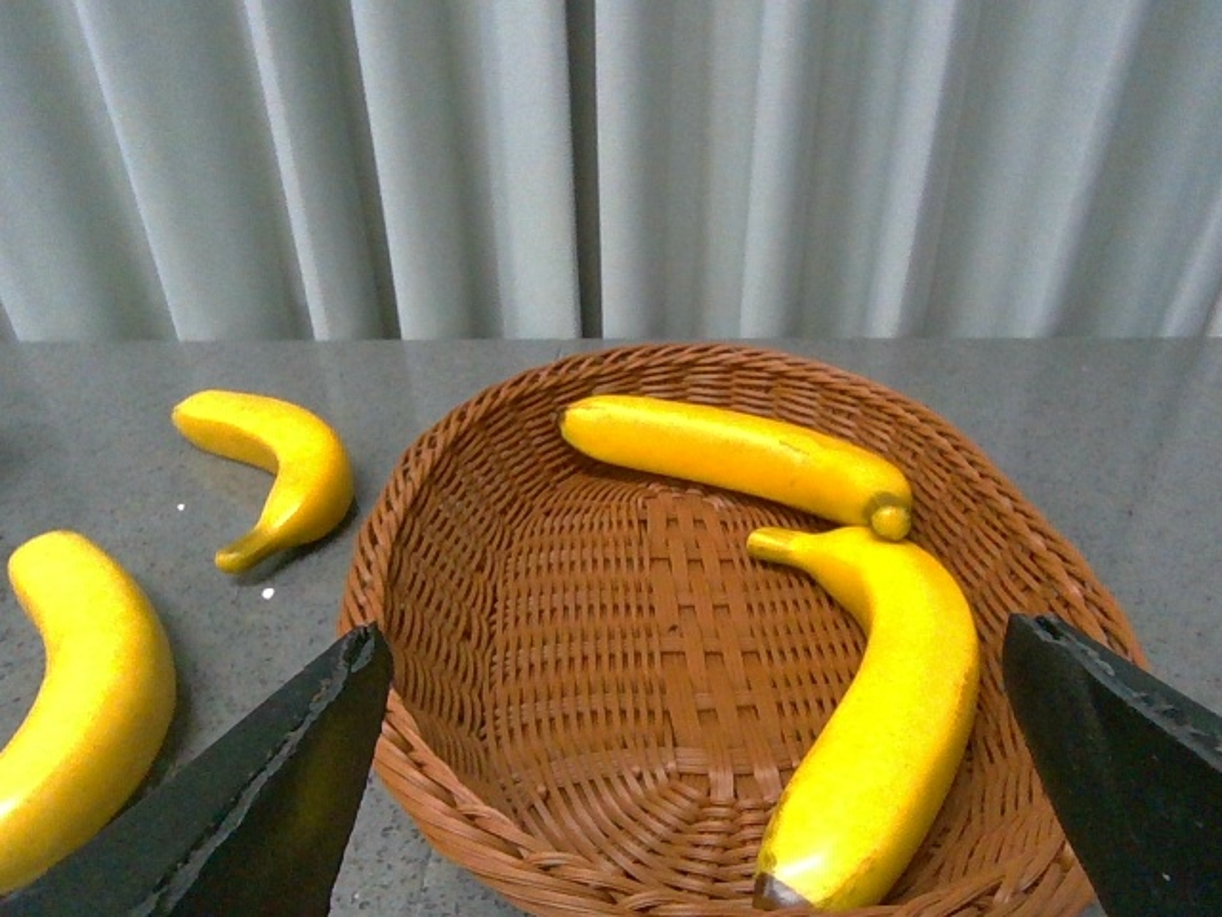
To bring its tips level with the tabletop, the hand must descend 0.158 m.
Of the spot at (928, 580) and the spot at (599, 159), the spot at (928, 580) is lower.
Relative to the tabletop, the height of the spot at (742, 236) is 0.080 m.
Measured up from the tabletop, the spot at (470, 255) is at 0.062 m.
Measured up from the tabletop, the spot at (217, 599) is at 0.000 m.
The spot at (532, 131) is 0.163 m above the tabletop.
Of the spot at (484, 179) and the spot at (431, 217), the spot at (484, 179) is higher.
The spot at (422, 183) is 0.125 m above the tabletop.
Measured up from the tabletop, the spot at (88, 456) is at 0.000 m.
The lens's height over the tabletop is 0.228 m.
